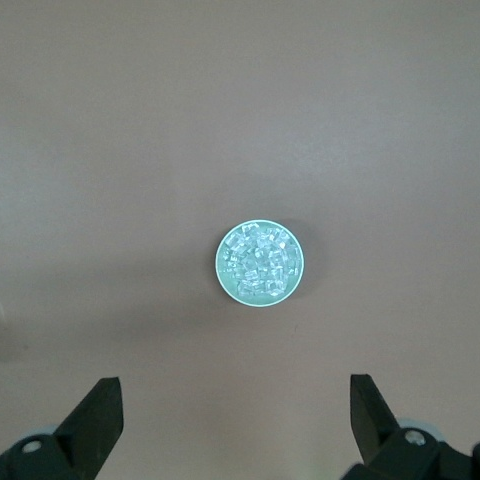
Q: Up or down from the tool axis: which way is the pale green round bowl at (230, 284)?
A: Down.
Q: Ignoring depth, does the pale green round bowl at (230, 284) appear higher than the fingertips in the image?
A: Yes.
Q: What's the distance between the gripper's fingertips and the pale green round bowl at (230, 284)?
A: Approximately 44.1 cm.
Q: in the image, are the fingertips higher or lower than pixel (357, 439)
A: Higher.
